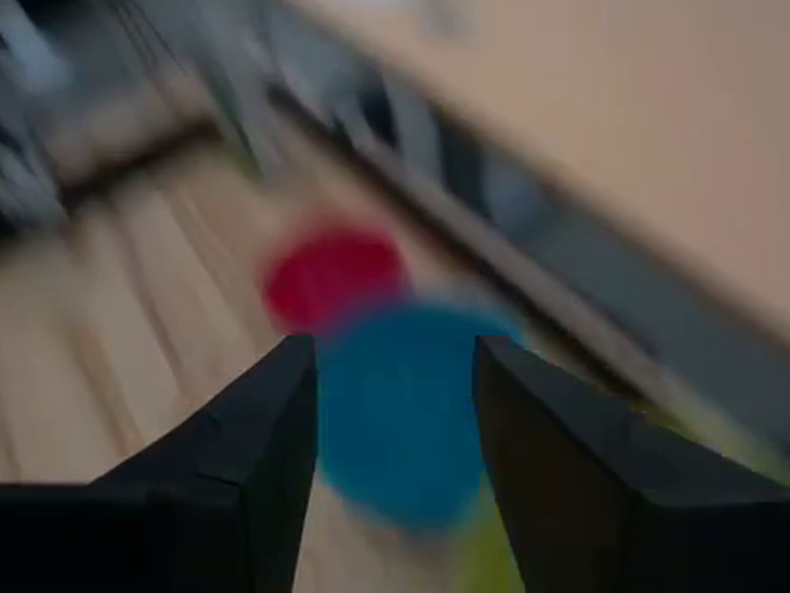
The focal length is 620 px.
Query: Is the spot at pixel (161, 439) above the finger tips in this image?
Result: no
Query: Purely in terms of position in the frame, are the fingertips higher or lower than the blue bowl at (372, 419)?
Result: higher
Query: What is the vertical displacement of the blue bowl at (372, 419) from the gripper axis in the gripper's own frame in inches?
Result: 7.9 inches down
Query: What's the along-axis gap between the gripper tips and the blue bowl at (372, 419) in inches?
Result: 10.4 inches
